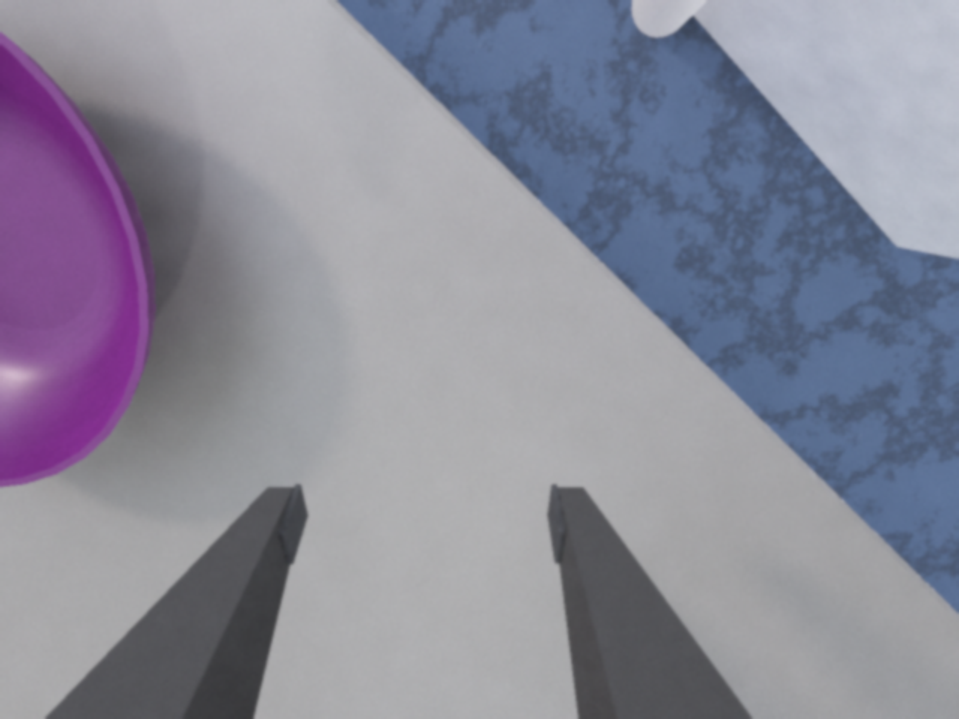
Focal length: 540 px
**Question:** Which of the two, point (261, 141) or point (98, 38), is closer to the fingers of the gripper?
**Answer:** point (261, 141)

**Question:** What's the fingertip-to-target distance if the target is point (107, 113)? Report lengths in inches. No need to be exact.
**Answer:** 8 in

